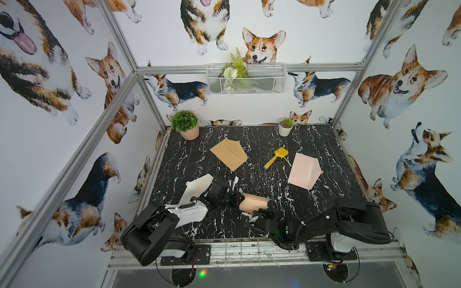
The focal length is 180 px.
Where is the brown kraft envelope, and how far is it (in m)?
(231, 152), 1.091 m
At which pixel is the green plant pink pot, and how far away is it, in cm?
(185, 123), 103.8 cm
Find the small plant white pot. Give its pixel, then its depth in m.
(285, 124), 1.125 m
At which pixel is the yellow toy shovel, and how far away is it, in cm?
(281, 152), 108.9 cm
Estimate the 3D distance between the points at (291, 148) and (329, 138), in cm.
28.1
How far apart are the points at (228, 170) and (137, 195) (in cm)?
50.1
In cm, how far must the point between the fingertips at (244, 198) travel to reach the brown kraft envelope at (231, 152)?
31.1
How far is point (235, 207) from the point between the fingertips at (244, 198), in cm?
11.0
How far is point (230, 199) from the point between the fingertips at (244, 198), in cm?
12.1
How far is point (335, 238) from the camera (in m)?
0.623
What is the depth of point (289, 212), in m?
0.868
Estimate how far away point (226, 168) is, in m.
1.031
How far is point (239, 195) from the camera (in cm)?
78.7
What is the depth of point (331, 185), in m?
0.960
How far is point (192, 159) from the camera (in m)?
1.073
